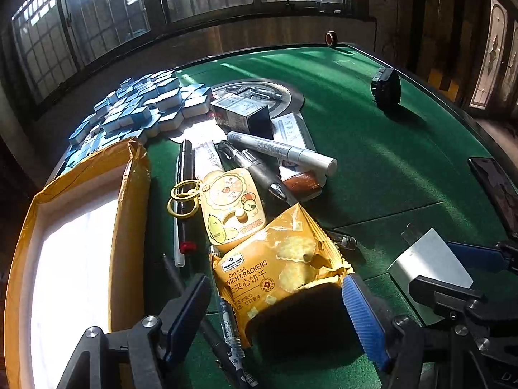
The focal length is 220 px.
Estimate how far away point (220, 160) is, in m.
0.211
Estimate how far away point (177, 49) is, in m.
0.934
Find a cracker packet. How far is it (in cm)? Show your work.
Pixel: (278, 266)
Opposite edges: (229, 303), (328, 237)
Apparent size = √((328 - 229)² + (303 - 237)²) = 119 px
Real size ≈ 7.3 cm
Depth = focal length × real size / apparent size = 220 × 7.3 / 119 = 13.5 cm
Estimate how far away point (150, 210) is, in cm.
20.5
